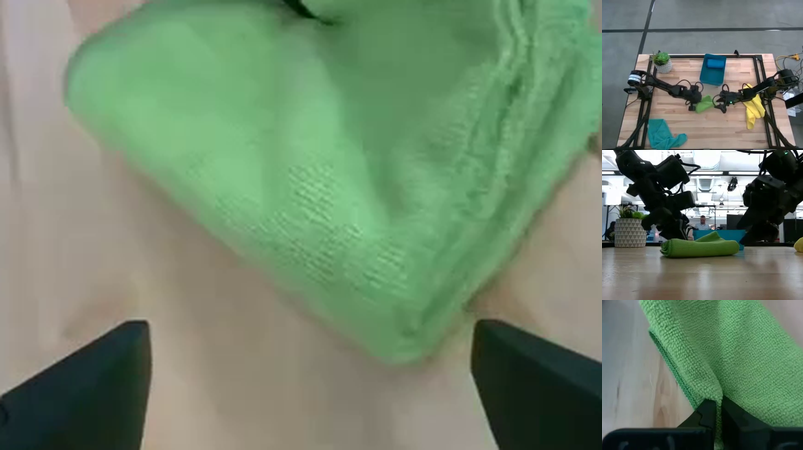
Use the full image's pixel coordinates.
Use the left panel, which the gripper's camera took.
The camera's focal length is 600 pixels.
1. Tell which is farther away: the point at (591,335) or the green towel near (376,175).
The green towel near (376,175) is farther.
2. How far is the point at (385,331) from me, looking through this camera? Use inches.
It's about 5.7 in away.
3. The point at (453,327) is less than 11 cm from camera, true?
No.
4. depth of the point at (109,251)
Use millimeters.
209 mm, roughly.
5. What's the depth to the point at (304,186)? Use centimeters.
Looks like 16.0 cm.
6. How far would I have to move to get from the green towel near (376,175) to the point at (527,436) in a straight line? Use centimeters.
8.2 cm or so.
